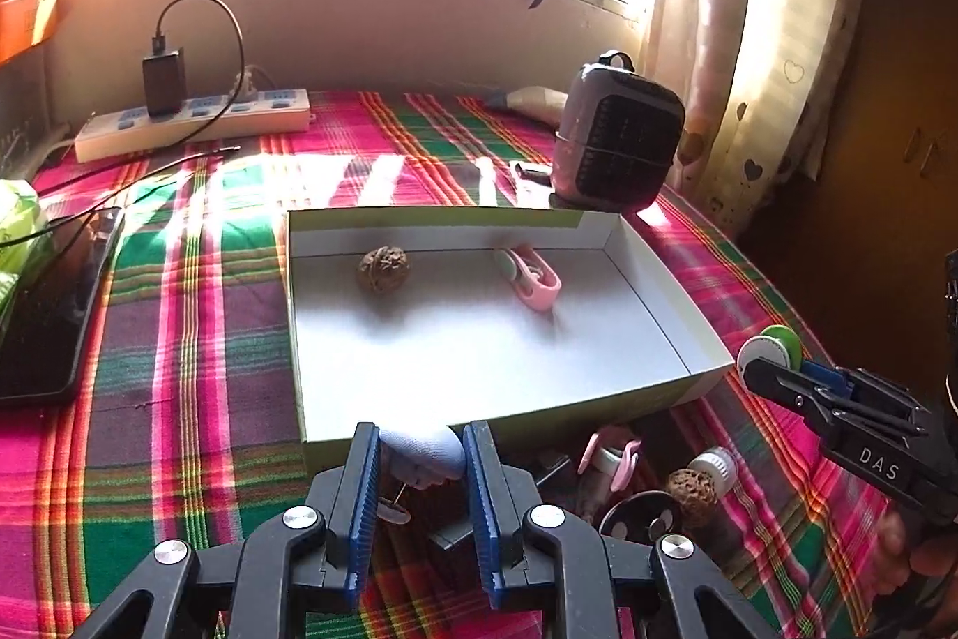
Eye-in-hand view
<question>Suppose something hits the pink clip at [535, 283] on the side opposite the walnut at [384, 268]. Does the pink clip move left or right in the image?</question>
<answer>left</answer>
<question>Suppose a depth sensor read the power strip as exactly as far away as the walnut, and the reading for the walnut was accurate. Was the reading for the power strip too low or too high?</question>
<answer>too low</answer>
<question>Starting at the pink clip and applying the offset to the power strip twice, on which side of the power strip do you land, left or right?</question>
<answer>left</answer>
